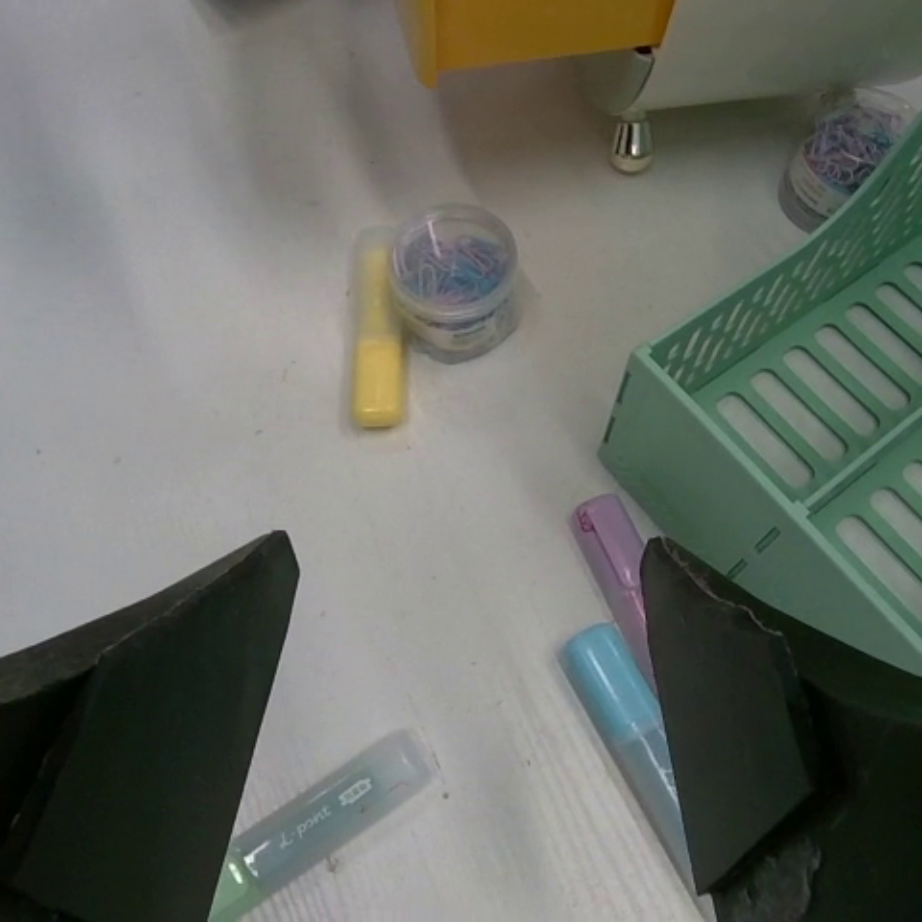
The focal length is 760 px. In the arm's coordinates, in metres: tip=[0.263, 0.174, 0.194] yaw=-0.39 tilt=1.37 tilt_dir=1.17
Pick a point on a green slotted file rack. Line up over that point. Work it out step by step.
Green slotted file rack: at (844, 444)
Going straight down, the gripper lands at: (458, 711)
Offset right in the image ~ 0.181 m
Offset up in the image ~ 0.124 m
Image right, in the arm's axes = (cos(yaw), sin(yaw)) = (cos(-0.39), sin(-0.39)) = (0.925, -0.380)
Image up, in the arm's axes = (-sin(yaw), cos(yaw)) = (0.380, 0.925)
Move = offset right * image right + offset up * image up = 0.181 * (0.925, -0.380) + 0.124 * (0.380, 0.925) = (0.215, 0.046) m
New position = tip + move = (0.263, 0.174) + (0.215, 0.046) = (0.478, 0.220) m
Length of the move = sqrt(0.215**2 + 0.046**2) = 0.220 m
Lined up before the move (within 0.02 m)? 0.220 >= 0.02, so no
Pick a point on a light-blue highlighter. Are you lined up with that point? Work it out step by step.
Light-blue highlighter: at (623, 721)
Going straight down, the gripper lands at: (458, 711)
Offset right in the image ~ 0.064 m
Offset up in the image ~ -0.006 m
Image right, in the arm's axes = (cos(yaw), sin(yaw)) = (cos(-0.39), sin(-0.39)) = (0.925, -0.380)
Image up, in the arm's axes = (-sin(yaw), cos(yaw)) = (0.380, 0.925)
Move = offset right * image right + offset up * image up = 0.064 * (0.925, -0.380) + (-0.006) * (0.380, 0.925) = (0.057, -0.030) m
New position = tip + move = (0.263, 0.174) + (0.057, -0.030) = (0.320, 0.144) m
Length of the move = sqrt(0.057**2 + (-0.030)**2) = 0.064 m
Lined up (within 0.02 m)? 0.064 >= 0.02, so no
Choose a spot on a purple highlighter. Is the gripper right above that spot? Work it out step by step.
Purple highlighter: at (604, 538)
Going straight down, the gripper lands at: (458, 711)
Offset right in the image ~ 0.060 m
Offset up in the image ~ 0.069 m
Image right, in the arm's axes = (cos(yaw), sin(yaw)) = (cos(-0.39), sin(-0.39)) = (0.925, -0.380)
Image up, in the arm's axes = (-sin(yaw), cos(yaw)) = (0.380, 0.925)
Move = offset right * image right + offset up * image up = 0.060 * (0.925, -0.380) + 0.069 * (0.380, 0.925) = (0.082, 0.041) m
New position = tip + move = (0.263, 0.174) + (0.082, 0.041) = (0.345, 0.215) m
Length of the move = sqrt(0.082**2 + 0.041**2) = 0.092 m
Lined up (within 0.02 m)? 0.092 >= 0.02, so no
